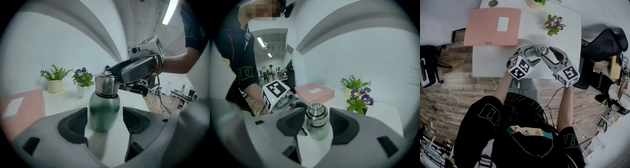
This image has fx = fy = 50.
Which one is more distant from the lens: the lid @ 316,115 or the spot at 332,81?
From the camera's viewpoint, the farther of the lid @ 316,115 and the spot at 332,81 is the spot at 332,81.
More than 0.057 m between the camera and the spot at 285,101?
Yep
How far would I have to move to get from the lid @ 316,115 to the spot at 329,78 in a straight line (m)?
The Euclidean distance from the lid @ 316,115 to the spot at 329,78 measures 0.554 m.
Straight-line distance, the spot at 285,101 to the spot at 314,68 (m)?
The actual distance between the spot at 285,101 and the spot at 314,68 is close to 0.749 m.
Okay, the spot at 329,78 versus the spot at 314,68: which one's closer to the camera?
Between the spot at 329,78 and the spot at 314,68, the one more in the foreground is the spot at 329,78.
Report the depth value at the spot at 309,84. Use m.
Seen from the camera, the spot at 309,84 lies at a depth of 0.561 m.
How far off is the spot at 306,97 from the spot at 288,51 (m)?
Taking depth into account, the spot at 288,51 and the spot at 306,97 are 1.502 m apart.
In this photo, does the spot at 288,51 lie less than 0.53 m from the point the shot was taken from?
Nope
